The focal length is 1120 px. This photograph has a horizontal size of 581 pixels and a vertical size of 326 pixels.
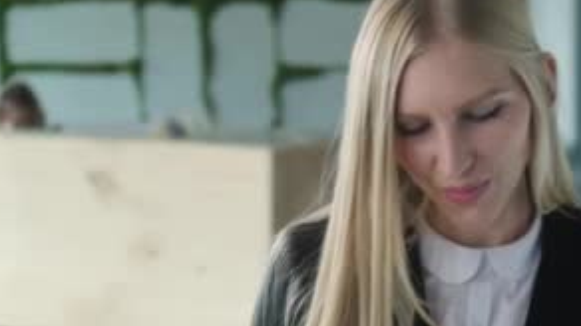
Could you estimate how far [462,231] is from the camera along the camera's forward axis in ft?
4.01

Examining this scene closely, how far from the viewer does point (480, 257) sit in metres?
1.20

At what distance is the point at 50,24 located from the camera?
8027 mm

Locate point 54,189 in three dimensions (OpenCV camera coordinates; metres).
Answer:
(-0.92, 0.11, 4.47)

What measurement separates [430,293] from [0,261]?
3668 mm

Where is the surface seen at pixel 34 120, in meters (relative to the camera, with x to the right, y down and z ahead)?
(-1.29, -0.22, 5.79)

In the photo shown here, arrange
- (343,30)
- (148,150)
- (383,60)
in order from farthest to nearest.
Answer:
(343,30) → (148,150) → (383,60)

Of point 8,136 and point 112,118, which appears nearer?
point 8,136

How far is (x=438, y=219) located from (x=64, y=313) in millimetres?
3497

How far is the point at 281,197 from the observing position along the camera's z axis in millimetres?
4212

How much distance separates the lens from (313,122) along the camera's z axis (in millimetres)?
7849

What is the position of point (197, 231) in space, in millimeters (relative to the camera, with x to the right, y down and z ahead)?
(-348, 260, 4270)

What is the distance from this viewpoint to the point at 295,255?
1243 mm

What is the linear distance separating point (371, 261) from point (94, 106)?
712 centimetres

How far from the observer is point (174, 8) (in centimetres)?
783

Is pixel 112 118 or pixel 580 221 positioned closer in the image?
pixel 580 221

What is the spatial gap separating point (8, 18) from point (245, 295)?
4.54 m

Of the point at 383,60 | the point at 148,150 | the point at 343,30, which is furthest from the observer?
the point at 343,30

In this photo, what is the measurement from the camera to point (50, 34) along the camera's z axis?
8039 mm

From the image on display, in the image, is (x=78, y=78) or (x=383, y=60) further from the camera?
(x=78, y=78)

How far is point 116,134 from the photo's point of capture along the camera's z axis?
184 inches

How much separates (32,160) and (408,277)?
11.5 ft

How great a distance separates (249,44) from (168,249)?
144 inches
